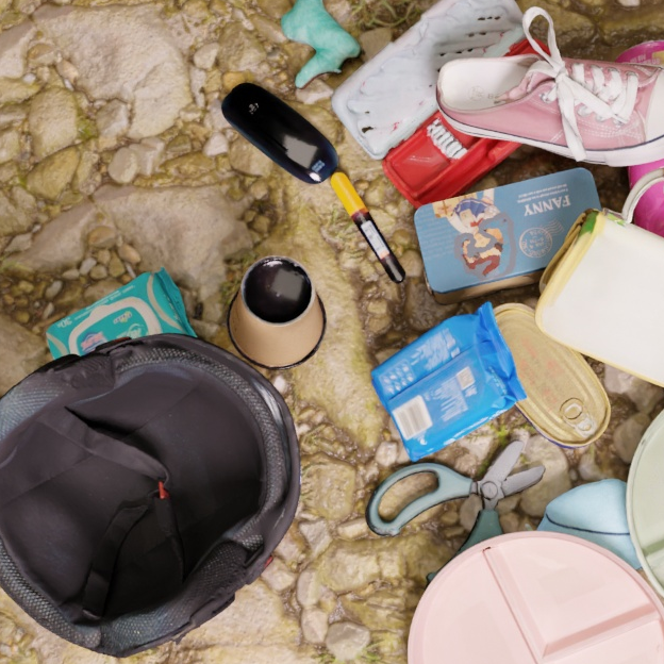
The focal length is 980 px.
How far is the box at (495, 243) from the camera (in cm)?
90.1
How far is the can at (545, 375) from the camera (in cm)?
88.5
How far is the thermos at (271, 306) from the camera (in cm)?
87.0
